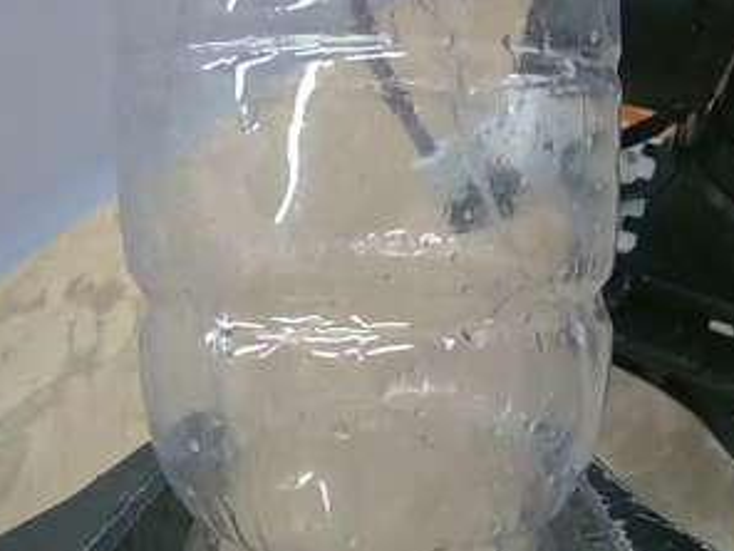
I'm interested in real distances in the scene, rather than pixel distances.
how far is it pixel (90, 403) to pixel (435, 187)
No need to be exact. 50 cm
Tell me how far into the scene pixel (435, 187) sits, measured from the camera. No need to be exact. 9 cm
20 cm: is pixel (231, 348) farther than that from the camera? no
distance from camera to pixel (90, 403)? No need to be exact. 56 cm
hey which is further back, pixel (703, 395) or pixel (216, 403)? pixel (703, 395)
